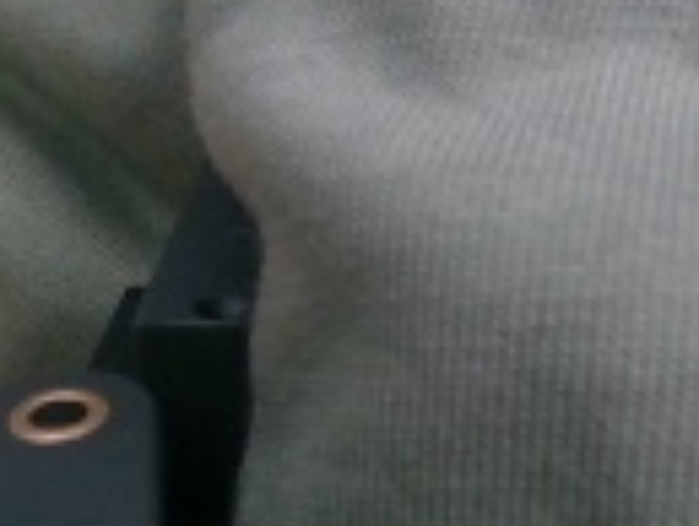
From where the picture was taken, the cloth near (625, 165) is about 6 cm away.
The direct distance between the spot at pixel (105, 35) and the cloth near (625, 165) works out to 6 cm.
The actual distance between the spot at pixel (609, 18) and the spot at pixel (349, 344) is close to 2 cm.
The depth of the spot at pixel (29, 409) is 9 cm.
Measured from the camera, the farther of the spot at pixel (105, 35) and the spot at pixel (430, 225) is the spot at pixel (105, 35).
